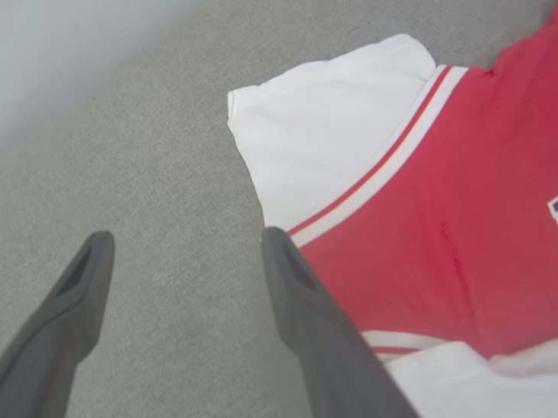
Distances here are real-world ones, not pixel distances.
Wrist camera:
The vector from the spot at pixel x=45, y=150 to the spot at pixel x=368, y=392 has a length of 347 mm.
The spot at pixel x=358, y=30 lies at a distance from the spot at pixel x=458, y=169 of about 132 mm.
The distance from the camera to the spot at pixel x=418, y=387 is 206 mm.
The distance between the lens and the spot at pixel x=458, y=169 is 247 mm.
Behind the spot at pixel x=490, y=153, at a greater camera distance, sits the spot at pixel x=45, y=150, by 63 mm.
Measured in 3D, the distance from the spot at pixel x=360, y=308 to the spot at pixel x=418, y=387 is 48 mm.
